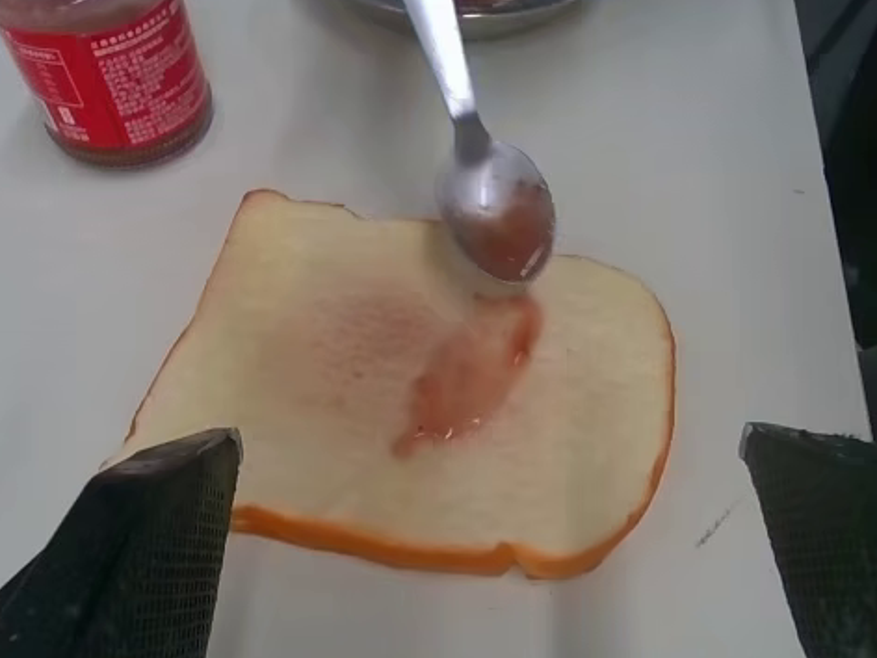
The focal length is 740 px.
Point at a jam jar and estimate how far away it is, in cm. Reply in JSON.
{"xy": [88, 10], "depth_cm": 20.7}
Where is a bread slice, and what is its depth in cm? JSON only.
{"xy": [335, 342], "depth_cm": 19.4}
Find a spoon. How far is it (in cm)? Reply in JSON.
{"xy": [493, 194], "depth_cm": 18.7}
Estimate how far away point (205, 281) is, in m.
0.220
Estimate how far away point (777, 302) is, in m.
0.218
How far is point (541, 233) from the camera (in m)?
0.193
